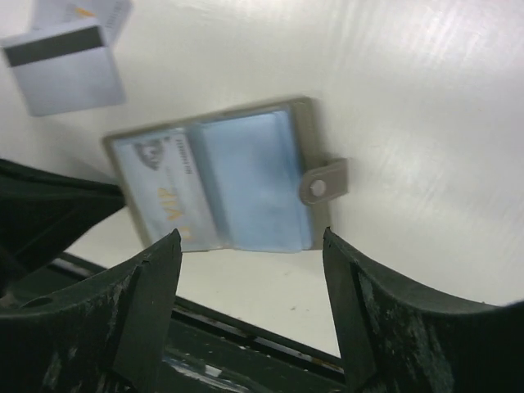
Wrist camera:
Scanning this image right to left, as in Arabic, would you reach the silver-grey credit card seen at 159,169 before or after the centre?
after
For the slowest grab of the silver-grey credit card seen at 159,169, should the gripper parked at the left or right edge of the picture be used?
right
